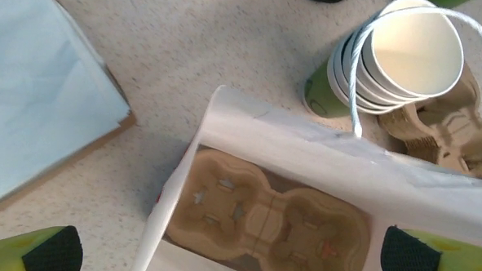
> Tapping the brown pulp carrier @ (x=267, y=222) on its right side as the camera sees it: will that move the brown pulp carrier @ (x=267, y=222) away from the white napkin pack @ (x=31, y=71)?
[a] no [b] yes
[a] no
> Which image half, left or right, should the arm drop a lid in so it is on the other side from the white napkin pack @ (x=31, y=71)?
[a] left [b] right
[b] right
